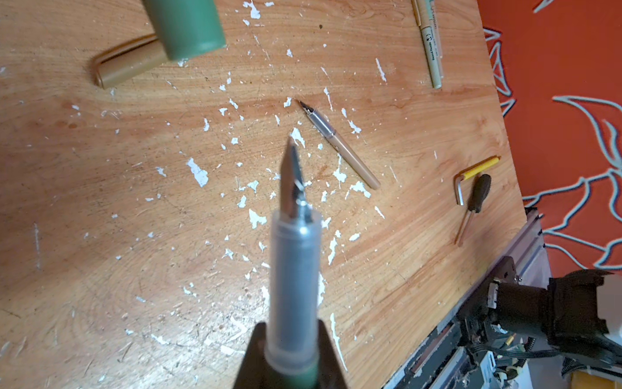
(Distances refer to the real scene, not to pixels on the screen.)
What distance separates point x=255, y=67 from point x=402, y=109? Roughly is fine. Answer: About 8 inches, straight-line.
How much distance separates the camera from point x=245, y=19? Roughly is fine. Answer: About 9 inches from the camera.
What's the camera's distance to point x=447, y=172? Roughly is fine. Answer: Approximately 17 inches.
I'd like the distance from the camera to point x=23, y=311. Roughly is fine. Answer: It's 5 inches away.
